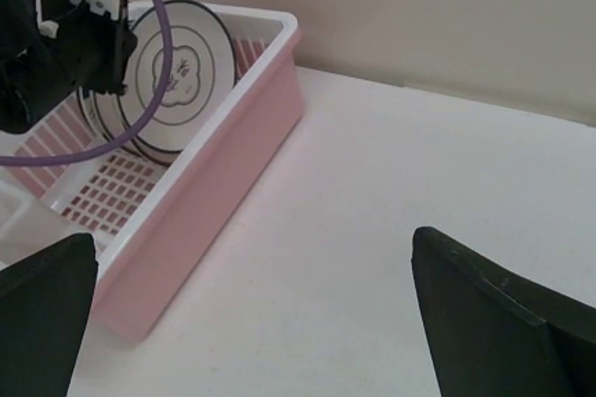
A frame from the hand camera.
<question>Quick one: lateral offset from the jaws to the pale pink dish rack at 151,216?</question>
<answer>Left by 10.8 cm.</answer>
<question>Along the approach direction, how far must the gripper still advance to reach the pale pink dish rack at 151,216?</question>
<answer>21.9 cm.</answer>
